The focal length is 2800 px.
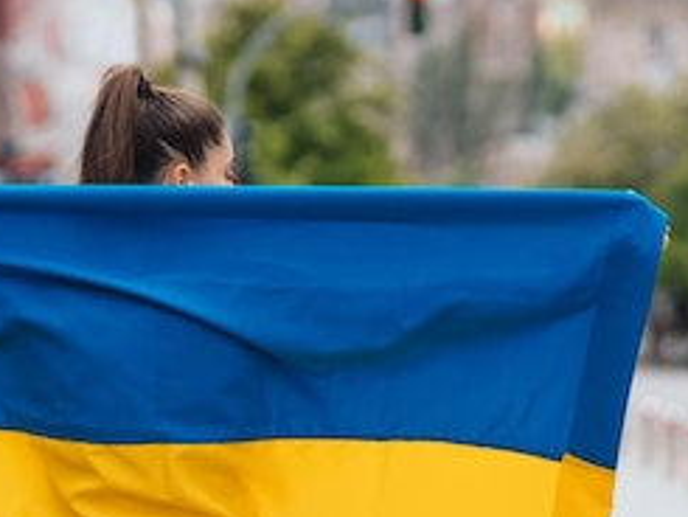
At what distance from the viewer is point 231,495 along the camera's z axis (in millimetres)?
4482

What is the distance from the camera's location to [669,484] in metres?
26.2

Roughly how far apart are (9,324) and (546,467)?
94 centimetres

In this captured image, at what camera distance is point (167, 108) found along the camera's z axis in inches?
182

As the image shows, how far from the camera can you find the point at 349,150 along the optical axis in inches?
2922

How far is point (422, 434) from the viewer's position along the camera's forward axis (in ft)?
15.5

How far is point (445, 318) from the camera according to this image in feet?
15.4

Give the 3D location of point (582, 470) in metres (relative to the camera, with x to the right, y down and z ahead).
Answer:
(0.41, 0.36, 4.78)

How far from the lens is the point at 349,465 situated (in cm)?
465

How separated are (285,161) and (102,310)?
2670 inches

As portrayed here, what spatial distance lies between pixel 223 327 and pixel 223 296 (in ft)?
0.18

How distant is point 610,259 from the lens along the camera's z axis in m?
4.72

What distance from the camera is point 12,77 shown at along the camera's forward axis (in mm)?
51031

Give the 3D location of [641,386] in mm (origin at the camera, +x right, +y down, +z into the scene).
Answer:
(6636, 2861, 63026)

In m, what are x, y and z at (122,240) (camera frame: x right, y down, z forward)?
(-0.36, -0.03, 4.58)

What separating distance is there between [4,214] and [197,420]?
0.50 meters

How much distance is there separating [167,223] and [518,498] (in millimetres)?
763

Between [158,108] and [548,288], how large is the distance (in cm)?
72
